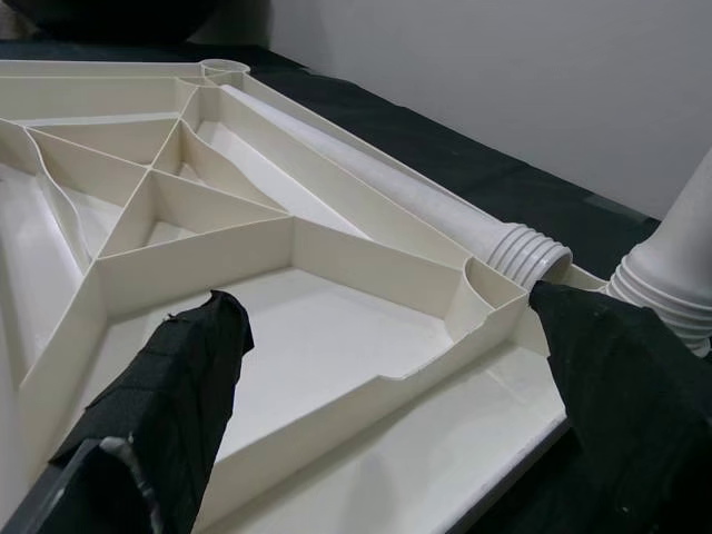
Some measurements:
Q: Work out which of the spot at (x=517, y=85) and the spot at (x=553, y=306) is closer to the camera. Use a full sentence.
A: Of the spot at (x=517, y=85) and the spot at (x=553, y=306), the shallower in depth is the spot at (x=553, y=306).
Q: Work out which of the spot at (x=233, y=510) and the spot at (x=625, y=418) is closer to the camera. Use a full sentence.
A: Of the spot at (x=233, y=510) and the spot at (x=625, y=418), the shallower in depth is the spot at (x=625, y=418).
Q: Work out which of the spot at (x=458, y=379) and the spot at (x=168, y=431) is closer to the camera. Use a full sentence.
A: Of the spot at (x=458, y=379) and the spot at (x=168, y=431), the shallower in depth is the spot at (x=168, y=431).
Q: depth from camera for the spot at (x=683, y=111)
Use a full sentence.
A: Relative to the camera, the spot at (x=683, y=111) sits at a depth of 41.3 centimetres.
